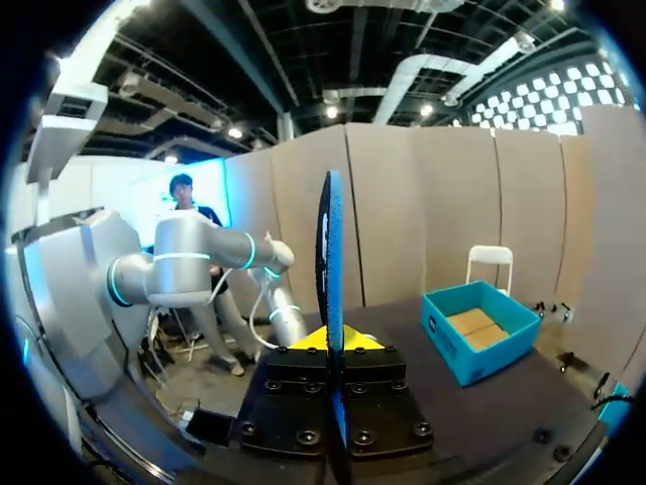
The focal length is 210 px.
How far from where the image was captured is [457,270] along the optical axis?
182.4 cm

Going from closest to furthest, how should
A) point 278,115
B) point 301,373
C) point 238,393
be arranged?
1. point 301,373
2. point 238,393
3. point 278,115

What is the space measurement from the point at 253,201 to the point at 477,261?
218.8cm

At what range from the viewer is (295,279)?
6.943 ft

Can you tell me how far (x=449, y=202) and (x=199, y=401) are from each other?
8.992 ft

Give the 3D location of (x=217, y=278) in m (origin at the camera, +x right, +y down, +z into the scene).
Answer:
(-0.874, 0.218, 1.366)

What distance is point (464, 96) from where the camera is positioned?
377.2 centimetres

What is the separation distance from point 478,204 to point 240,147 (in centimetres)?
578.6

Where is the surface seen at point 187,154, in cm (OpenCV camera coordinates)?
(-376.5, -236.6, 396.3)

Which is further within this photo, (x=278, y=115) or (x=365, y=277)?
(x=278, y=115)

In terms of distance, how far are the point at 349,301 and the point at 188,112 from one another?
473.6 centimetres

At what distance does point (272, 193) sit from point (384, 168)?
1.059m

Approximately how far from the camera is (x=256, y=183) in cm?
188.4

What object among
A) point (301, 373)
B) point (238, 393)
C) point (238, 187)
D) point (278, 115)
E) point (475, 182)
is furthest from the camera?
point (278, 115)

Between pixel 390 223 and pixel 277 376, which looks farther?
pixel 390 223

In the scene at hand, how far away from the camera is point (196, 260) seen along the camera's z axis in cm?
33.1

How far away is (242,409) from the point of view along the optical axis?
446mm

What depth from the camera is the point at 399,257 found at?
5.993 feet

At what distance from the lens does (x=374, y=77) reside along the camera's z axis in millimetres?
3700

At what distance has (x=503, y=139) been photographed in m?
1.327

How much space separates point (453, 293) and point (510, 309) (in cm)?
25.4

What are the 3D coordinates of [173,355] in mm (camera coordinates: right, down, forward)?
(-1838, 1193, 1619)
